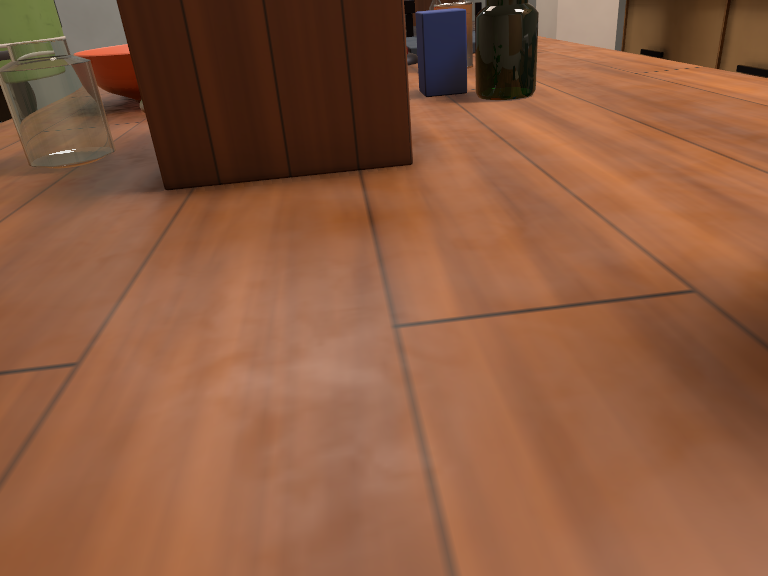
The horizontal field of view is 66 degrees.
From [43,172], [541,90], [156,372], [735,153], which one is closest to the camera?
[156,372]

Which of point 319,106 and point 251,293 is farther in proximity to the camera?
point 319,106

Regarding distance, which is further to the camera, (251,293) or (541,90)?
(541,90)

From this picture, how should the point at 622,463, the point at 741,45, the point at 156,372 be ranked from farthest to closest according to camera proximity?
the point at 741,45 > the point at 156,372 > the point at 622,463

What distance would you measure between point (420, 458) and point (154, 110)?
33.1cm

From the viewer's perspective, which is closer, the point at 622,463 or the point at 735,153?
the point at 622,463

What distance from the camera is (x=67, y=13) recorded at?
3348mm

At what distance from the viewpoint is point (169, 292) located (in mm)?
270

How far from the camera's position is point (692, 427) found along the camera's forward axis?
16.5 cm

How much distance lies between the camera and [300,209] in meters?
0.361

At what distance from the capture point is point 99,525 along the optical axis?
0.150 metres

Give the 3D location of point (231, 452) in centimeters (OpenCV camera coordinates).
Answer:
(-4.4, 4.8, 17.1)

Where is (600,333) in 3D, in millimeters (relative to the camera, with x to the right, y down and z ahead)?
(78, 16, 211)

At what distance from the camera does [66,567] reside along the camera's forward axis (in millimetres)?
139

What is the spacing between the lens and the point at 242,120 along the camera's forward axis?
404 mm

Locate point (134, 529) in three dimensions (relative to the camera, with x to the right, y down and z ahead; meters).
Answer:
(-0.063, 0.061, 0.148)

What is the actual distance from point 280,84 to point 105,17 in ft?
11.923

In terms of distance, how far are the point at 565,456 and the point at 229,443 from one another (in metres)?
0.096

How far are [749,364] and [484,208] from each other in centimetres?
17.5

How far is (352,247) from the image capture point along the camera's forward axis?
301 mm

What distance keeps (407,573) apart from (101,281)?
0.222m

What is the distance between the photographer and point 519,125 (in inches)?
20.43

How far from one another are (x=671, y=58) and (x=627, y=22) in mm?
398
